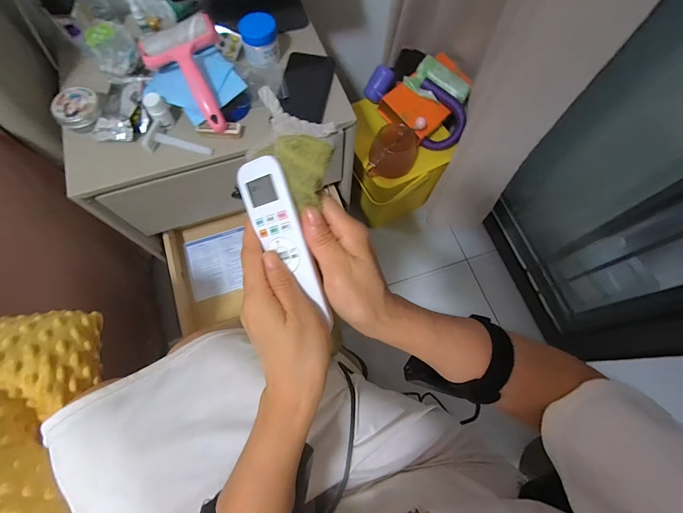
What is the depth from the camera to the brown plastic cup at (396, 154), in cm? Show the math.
Edge pixels: (393, 122), (393, 178)
Actual size across the view ≈ 12.0 cm
Size in the image = 178 - 122 = 56 px
Focal length ≈ 320 px
Distance = focal length × actual size / size in the image = 320 × 12.0 / 56 = 68.6 cm
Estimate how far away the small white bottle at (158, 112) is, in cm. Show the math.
Edge pixels: (144, 94), (173, 125)
Actual size across the view ≈ 6.3 cm
Size in the image = √((173 - 144)² + (125 - 94)²) = 42 px
Distance = focal length × actual size / size in the image = 320 × 6.3 / 42 = 48.0 cm
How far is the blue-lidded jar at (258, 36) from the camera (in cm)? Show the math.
Edge pixels: (258, 11), (258, 67)
Actual size across the view ≈ 9.2 cm
Size in the image = 67 - 11 = 56 px
Distance = focal length × actual size / size in the image = 320 × 9.2 / 56 = 52.6 cm
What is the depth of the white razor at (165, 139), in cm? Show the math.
Edge pixels: (151, 124), (212, 155)
Actual size across the view ≈ 10.4 cm
Size in the image = √((212 - 151)² + (155 - 124)²) = 68 px
Distance = focal length × actual size / size in the image = 320 × 10.4 / 68 = 48.9 cm
